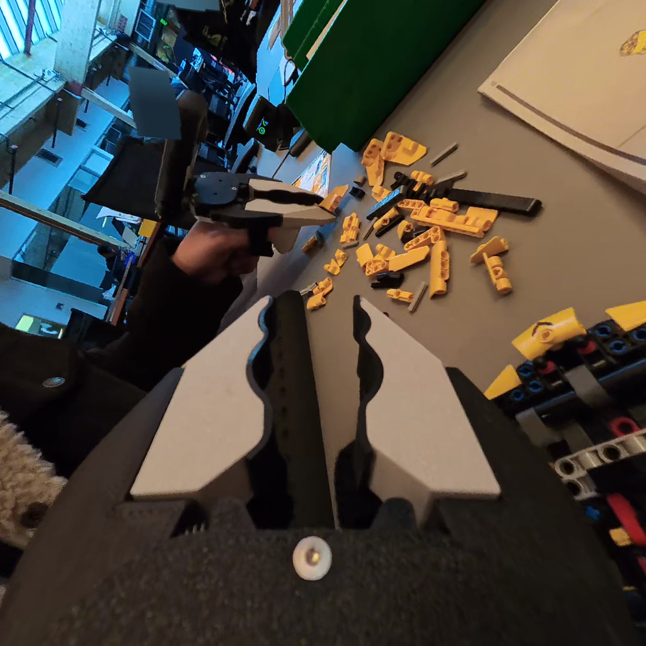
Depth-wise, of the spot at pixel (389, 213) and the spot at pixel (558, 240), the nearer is the spot at pixel (558, 240).
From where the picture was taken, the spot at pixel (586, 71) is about 200 mm away.
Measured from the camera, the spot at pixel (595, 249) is 166 mm away.
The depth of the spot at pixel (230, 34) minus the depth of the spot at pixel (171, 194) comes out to 2074 mm.
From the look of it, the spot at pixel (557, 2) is 238 mm from the camera.
